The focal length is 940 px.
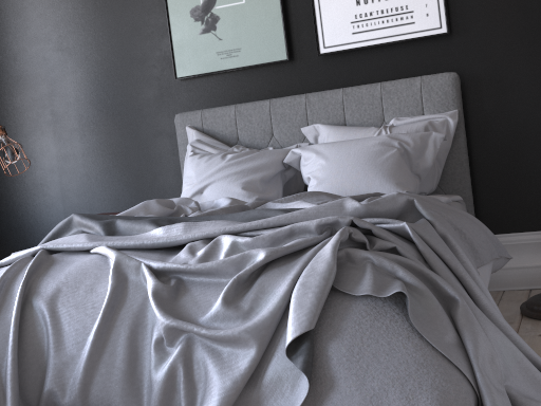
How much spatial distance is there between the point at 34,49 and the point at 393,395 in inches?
176

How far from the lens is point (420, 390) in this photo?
2.89 m

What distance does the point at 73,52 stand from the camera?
641 cm

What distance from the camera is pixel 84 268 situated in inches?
142

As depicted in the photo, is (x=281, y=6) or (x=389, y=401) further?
(x=281, y=6)

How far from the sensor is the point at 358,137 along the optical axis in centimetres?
548

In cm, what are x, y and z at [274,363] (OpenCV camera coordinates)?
(1, 52, 307)

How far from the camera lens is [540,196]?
5.57 meters

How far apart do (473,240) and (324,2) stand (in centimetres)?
201

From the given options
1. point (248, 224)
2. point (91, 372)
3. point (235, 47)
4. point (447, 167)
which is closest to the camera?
point (91, 372)

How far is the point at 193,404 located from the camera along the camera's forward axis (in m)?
3.15

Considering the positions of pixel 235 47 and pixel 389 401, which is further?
pixel 235 47

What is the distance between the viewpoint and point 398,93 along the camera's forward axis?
5595mm

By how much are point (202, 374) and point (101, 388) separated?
1.30ft

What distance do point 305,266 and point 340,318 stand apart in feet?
0.74

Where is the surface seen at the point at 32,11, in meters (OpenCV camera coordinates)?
(-1.68, -1.36, 6.48)

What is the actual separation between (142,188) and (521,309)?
8.67ft

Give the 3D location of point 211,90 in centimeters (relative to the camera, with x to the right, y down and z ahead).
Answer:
(-38, -74, 612)

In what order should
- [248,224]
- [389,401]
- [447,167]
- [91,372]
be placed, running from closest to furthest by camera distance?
[389,401], [91,372], [248,224], [447,167]

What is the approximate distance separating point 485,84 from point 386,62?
0.59 meters

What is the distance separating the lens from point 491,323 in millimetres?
3222

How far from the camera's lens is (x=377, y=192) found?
191 inches

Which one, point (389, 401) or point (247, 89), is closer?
point (389, 401)
